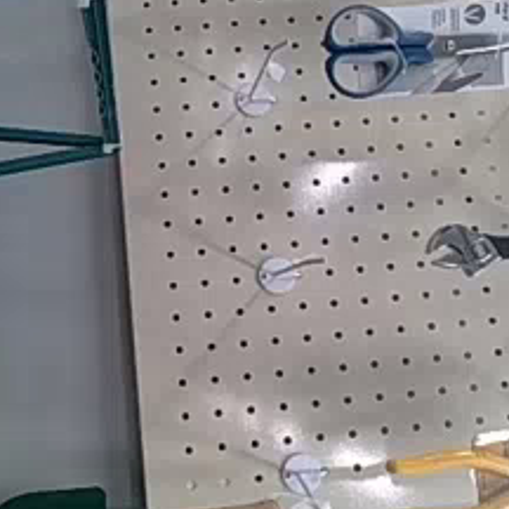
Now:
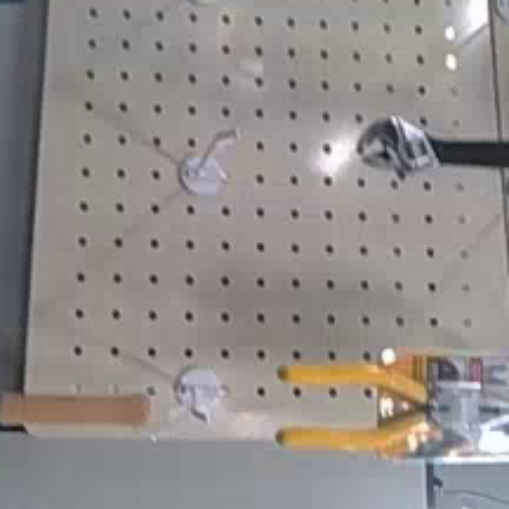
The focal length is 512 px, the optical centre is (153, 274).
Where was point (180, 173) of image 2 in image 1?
[258, 276]
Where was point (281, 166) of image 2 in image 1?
[347, 257]
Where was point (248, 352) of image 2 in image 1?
[341, 433]
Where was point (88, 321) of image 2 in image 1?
[194, 422]
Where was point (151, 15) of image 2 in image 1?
[211, 132]
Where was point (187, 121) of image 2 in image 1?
[257, 227]
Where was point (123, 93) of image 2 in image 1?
[196, 208]
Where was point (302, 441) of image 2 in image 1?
out of view
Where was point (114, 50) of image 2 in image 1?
[182, 169]
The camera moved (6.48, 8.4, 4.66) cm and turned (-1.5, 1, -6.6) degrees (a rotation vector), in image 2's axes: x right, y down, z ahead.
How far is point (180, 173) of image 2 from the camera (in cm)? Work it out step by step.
In image 1: (258, 276)
Lens distortion: small
With the camera's turn undone = (258, 276) rotated by (1.5, -1, 6.6) degrees = (249, 274)
Parallax in y = 274 - 173 = 101 px
Pixels from centre = 274 - 274 = 0 px
Depth = (focal length * move down - pixels from centre * move ahead) / parallax = (512 * 8.4 - 0 * 4.66) / 101 = (4300.8 - 0) / 101 = 4300.8 / 101 = 42.6 cm
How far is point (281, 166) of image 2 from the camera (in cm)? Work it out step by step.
In image 1: (347, 257)
Lens distortion: small
With the camera's turn undone = (347, 257) rotated by (1.5, -1, 6.6) degrees = (338, 266)
Parallax in y = 266 - 166 = 100 px
Pixels from centre = 266 - 274 = -8 px
Depth = (focal length * move down - pixels from centre * move ahead) / parallax = (512 * 8.4 - (-8) * 4.66) / 100 = (4300.8 - (-37.28)) / 100 = 4338.08 / 100 = 43.4 cm
